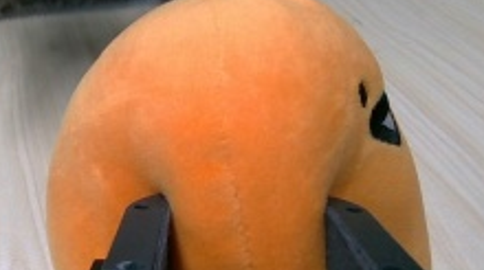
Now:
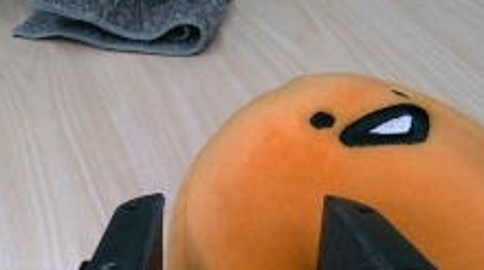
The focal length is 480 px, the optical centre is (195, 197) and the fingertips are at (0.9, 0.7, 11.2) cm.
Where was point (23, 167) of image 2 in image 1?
out of view
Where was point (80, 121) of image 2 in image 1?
[33, 137]
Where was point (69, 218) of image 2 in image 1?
[6, 228]
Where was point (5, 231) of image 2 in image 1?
out of view
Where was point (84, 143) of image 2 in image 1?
[34, 158]
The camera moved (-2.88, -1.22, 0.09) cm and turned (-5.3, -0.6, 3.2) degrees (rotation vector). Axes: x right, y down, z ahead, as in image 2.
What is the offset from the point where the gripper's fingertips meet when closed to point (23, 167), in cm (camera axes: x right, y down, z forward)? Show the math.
Same point in image 1: out of view, so can't triangulate
Depth ~ 26.5 cm
Right of the camera = (x - centre x) * depth / focal length = (23 - 195) * 26.5 / 480 = -9.5 cm
Down from the camera = (y - centre y) * depth / focal length = (167 - 197) * 26.5 / 480 = -1.7 cm
From the fingertips = (right, down, depth) - fingertips = (-9.5, -1.7, 26.5) - (0.9, 0.7, 11.2) = (-10.4, -2.4, 15.3) cm
Between the fingers? no
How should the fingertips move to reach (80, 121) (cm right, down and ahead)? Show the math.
Same point in image 1: (33, 137)
Lens distortion: small
Corrected for the turn = (33, 137) rotated by (5.3, 0.6, -3.2) degrees = (32, 101)
Disparity in x = 32 - 80 = -48 px
Pixels from centre = 32 - 195 = -163 px
Depth = (focal length * move right - pixels from centre * move ahead) / disparity = (480 * (-2.88) - (-163) * 0.09) / (-48) = (-1382.4 - (-14.67)) / (-48) = -1367.73 / (-48) = 28.5 cm
Right of the camera = (x - centre x) * depth / focal length = (80 - 195) * 28.5 / 480 = -6.8 cm
Down from the camera = (y - centre y) * depth / focal length = (121 - 197) * 28.5 / 480 = -4.5 cm
From the fingertips = (right, down, depth) - fingertips = (-6.8, -4.5, 28.5) - (0.9, 0.7, 11.2) = (-7.7, -5.2, 17.3) cm
Between the fingers? no
